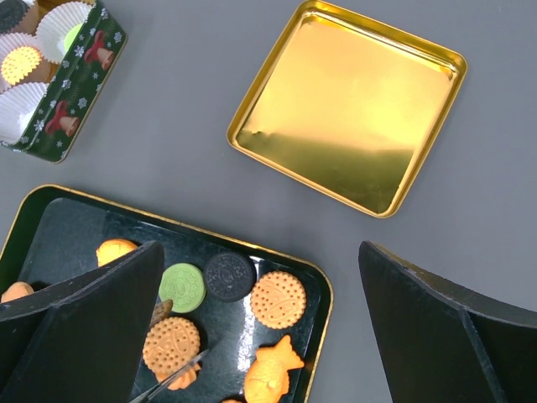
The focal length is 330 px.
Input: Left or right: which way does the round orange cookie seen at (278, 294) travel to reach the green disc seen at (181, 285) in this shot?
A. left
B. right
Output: A
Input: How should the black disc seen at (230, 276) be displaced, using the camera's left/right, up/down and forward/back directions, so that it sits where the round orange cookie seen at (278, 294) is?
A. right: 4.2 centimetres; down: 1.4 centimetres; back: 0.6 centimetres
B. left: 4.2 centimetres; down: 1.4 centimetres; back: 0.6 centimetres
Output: A
